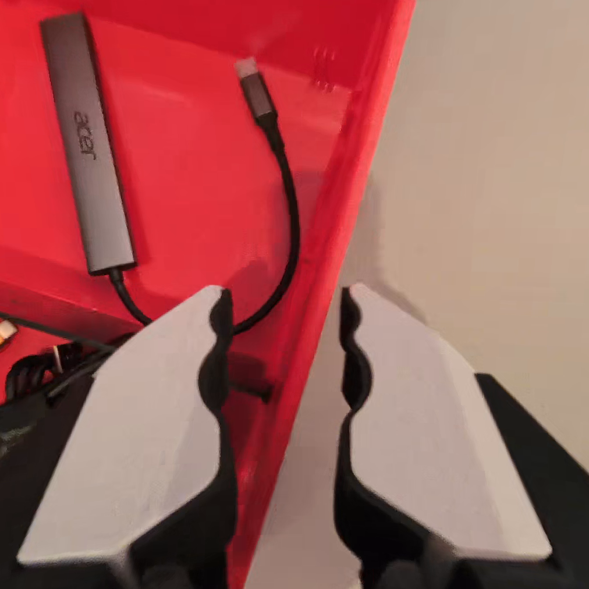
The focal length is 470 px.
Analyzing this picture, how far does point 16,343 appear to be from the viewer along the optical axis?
0.729ft

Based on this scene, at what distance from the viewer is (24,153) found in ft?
0.74

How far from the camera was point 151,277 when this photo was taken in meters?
0.22

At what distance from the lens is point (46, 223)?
22.4 cm

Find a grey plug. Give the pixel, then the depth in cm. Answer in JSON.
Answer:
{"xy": [255, 92], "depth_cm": 21.4}

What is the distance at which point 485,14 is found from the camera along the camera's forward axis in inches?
8.84

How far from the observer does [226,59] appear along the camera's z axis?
0.22 metres

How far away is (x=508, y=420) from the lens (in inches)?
3.27

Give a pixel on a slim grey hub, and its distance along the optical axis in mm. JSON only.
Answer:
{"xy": [88, 146], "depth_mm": 211}
